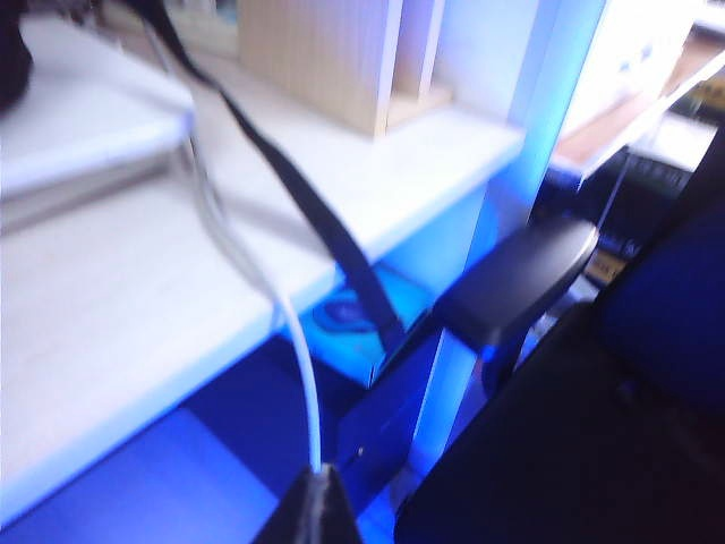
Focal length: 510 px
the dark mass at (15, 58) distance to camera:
31.2 cm
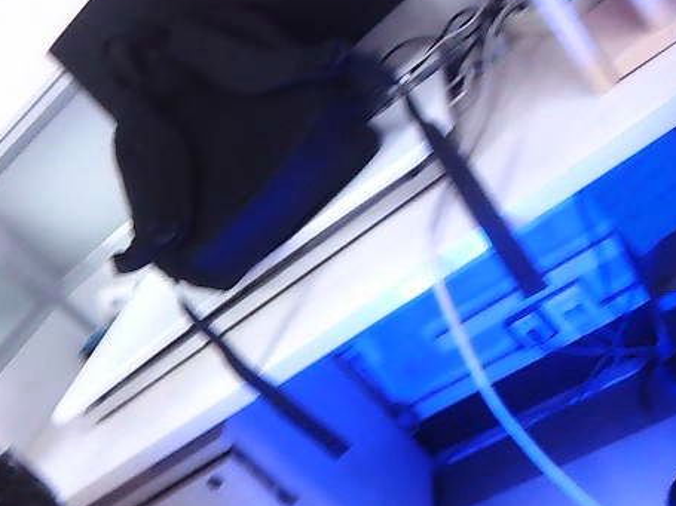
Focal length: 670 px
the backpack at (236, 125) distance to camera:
81.6 cm
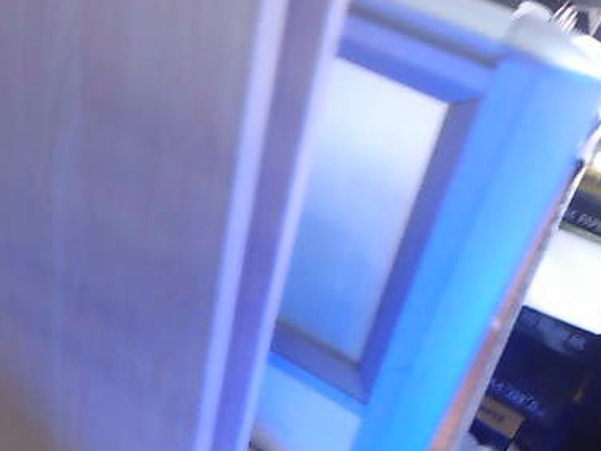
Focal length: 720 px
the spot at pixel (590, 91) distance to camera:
32.1 cm
